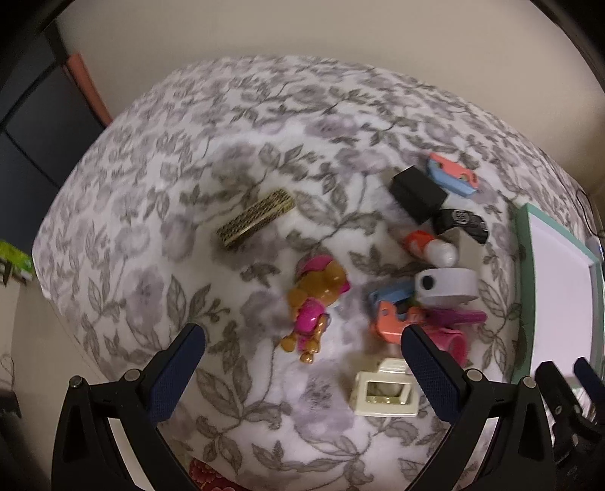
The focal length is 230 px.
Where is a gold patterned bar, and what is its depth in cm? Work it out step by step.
Pixel: (255, 219)
Opposite edges: (220, 242), (290, 194)
Apparent size = sqrt((290 - 220)**2 + (242 - 194)**2) = 85 px
Real size ~ 8.1 cm
Distance from the camera = focal length * real size / apparent size = 230 * 8.1 / 85 = 21.9 cm
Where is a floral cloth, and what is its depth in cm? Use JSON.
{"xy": [226, 125], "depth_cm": 29.6}
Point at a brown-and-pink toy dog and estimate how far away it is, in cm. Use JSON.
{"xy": [315, 302], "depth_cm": 16.3}
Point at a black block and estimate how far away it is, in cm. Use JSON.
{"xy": [418, 194], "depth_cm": 19.9}
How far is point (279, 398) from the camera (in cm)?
16.9
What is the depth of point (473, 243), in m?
0.177
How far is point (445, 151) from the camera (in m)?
0.253
